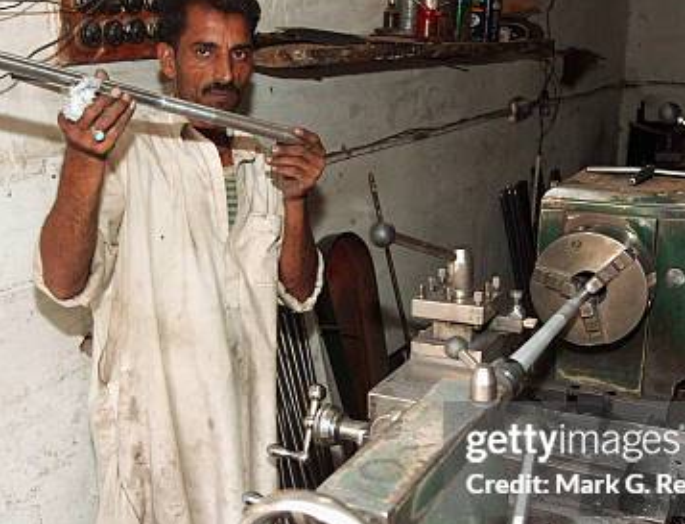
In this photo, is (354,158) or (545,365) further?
(354,158)

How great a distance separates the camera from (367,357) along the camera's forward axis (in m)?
2.76

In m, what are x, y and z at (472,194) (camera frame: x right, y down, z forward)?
(0.62, -0.32, 3.95)

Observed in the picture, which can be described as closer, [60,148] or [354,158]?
[60,148]

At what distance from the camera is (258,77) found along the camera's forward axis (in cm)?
233

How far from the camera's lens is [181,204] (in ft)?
5.06

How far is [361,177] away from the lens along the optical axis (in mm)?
2930

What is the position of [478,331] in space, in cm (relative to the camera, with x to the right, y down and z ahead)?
(21, 11, 129)

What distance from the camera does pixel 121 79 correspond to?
1.89 meters

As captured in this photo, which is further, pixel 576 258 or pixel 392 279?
pixel 392 279

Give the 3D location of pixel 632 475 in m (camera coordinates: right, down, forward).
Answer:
(0.46, 0.34, 1.29)

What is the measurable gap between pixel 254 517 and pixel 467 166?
10.7 ft

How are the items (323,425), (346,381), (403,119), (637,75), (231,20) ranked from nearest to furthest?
(323,425)
(231,20)
(346,381)
(403,119)
(637,75)

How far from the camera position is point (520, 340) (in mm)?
1447

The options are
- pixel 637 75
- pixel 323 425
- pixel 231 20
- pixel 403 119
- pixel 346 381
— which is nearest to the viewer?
pixel 323 425

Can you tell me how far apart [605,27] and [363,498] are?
220 inches

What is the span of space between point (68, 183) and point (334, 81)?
1.50m

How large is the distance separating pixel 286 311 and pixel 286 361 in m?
0.13

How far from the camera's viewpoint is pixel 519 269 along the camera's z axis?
4456 mm

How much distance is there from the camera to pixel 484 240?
413 cm

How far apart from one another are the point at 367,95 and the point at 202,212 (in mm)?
1467

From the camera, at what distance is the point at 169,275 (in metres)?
1.53

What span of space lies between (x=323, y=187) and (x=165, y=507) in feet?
4.51
